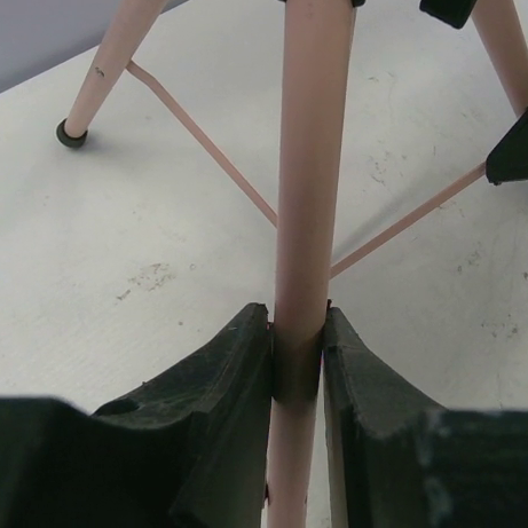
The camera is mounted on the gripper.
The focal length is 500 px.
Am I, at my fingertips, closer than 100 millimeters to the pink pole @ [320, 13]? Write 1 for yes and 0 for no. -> 1
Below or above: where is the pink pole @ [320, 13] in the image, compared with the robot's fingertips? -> above
